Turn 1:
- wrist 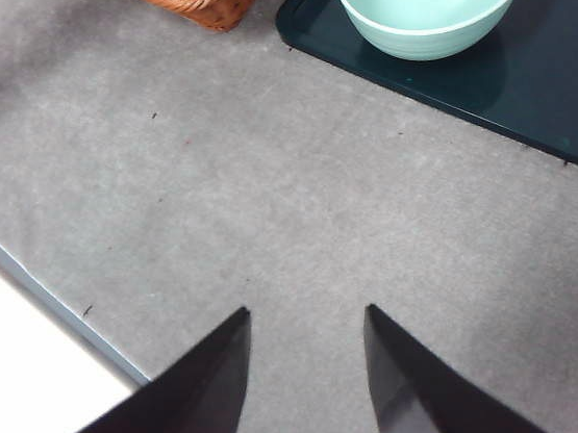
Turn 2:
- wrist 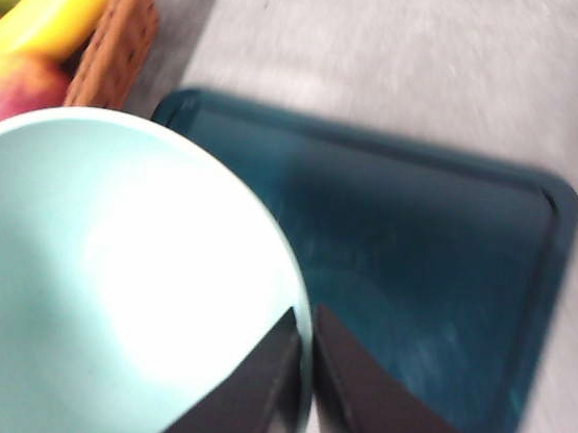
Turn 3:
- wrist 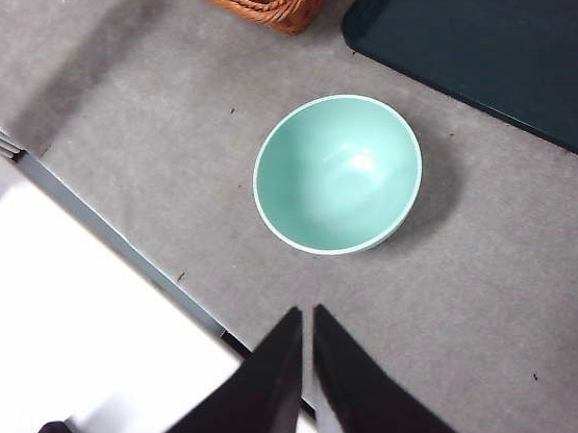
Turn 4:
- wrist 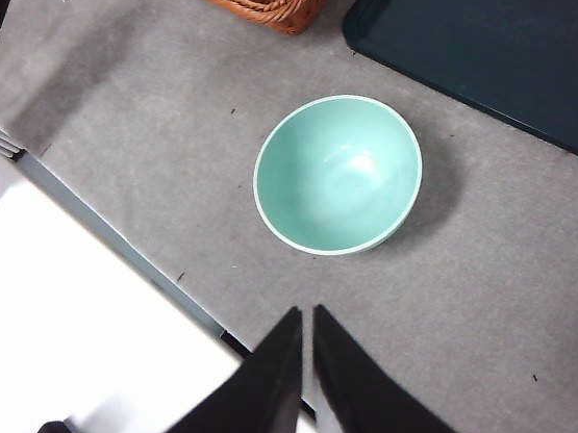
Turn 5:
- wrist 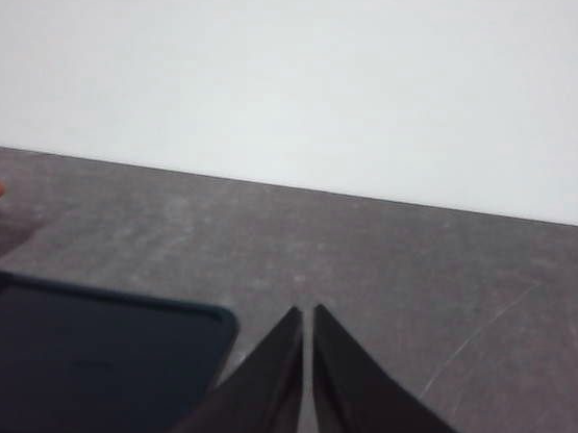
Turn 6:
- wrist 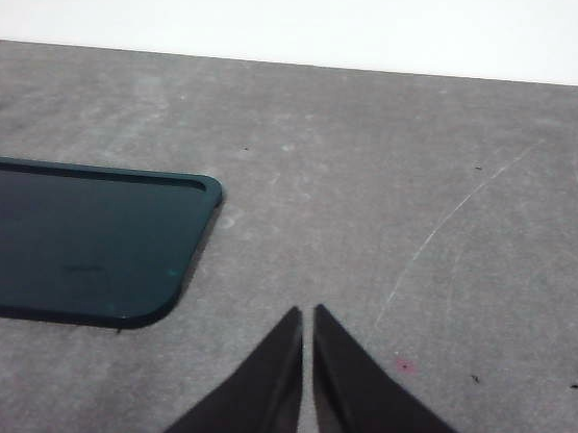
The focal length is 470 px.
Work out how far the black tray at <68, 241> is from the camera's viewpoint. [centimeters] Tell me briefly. 32 cm.
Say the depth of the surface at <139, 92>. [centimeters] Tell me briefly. It's roughly 56 cm from the lens.
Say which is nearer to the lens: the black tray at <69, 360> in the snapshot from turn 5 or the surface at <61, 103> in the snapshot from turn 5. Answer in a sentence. The black tray at <69, 360> in the snapshot from turn 5 is in front.
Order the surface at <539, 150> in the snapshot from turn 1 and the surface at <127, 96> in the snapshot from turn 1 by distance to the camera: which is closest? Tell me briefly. That's the surface at <539, 150> in the snapshot from turn 1.
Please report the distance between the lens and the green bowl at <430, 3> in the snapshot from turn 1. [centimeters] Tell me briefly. I'd estimate 35 cm.
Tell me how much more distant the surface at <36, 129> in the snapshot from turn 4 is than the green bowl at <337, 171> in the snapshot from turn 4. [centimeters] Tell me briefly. Looks like 13 cm.
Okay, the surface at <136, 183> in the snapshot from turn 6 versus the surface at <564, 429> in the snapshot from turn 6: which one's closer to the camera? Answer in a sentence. The surface at <564, 429> in the snapshot from turn 6 is nearer.
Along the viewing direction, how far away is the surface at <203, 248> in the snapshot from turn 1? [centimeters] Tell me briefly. It's 33 cm away.
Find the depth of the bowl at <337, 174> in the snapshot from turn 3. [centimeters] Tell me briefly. Around 38 cm.
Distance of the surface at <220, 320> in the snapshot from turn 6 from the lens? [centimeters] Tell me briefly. Somewhere near 27 cm.
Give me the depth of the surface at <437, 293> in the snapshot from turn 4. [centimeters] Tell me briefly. 33 cm, roughly.
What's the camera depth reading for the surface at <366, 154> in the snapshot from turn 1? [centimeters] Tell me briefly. About 32 cm.
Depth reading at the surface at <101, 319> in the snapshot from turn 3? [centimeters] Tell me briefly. Maybe 41 cm.
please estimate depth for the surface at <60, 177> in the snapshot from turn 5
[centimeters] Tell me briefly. Estimated at 70 cm.
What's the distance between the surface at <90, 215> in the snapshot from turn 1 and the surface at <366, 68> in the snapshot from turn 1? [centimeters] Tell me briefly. 24 cm or so.
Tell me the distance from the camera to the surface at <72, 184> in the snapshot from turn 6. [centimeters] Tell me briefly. Close to 38 cm.
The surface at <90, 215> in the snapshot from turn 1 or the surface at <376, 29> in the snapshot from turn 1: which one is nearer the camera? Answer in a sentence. The surface at <376, 29> in the snapshot from turn 1 is closer.
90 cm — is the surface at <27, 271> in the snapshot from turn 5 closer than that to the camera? Yes.
